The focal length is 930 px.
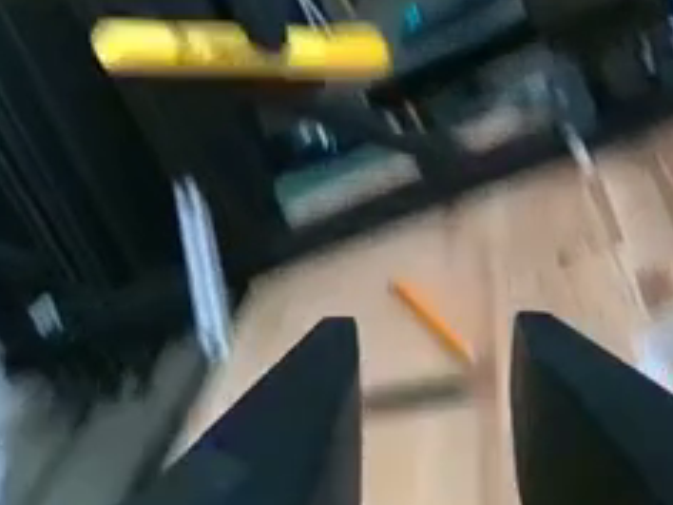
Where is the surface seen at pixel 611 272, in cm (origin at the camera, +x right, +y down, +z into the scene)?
(16.8, 1.2, 56.2)

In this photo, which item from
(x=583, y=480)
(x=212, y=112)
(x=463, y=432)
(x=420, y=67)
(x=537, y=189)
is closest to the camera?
(x=583, y=480)

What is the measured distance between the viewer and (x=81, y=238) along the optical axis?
341.1 centimetres

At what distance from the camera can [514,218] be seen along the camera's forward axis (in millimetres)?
697

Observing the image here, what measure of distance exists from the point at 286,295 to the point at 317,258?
56 mm

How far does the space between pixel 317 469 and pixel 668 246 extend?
52.4 centimetres

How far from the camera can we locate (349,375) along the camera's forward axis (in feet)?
0.29

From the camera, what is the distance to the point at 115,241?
3423 millimetres

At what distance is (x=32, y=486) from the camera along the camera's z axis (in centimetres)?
308.5

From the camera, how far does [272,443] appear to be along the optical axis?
0.07 meters

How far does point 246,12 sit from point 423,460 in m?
0.31

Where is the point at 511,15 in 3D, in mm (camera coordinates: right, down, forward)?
(204, -276, 1057)

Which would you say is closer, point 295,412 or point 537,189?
point 295,412

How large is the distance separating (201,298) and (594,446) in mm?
718

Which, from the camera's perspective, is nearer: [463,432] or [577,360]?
[577,360]

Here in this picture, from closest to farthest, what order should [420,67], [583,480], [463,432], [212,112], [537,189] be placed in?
[583,480], [463,432], [537,189], [212,112], [420,67]

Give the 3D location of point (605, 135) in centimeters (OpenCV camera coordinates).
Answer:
(21.7, -9.4, 73.6)

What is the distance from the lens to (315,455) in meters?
0.07

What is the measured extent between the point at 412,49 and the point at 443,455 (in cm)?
73.0

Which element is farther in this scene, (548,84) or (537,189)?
(548,84)

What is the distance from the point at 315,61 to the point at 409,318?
15.67 inches

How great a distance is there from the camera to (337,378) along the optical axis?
8.6 centimetres

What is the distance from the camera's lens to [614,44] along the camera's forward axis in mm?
724
